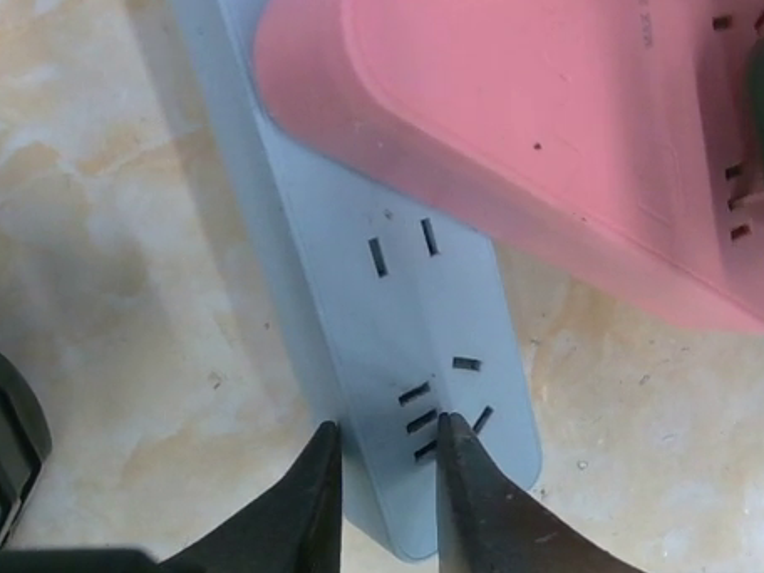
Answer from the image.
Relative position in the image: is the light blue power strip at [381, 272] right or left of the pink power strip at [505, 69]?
left
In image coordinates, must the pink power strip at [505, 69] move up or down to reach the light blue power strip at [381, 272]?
down
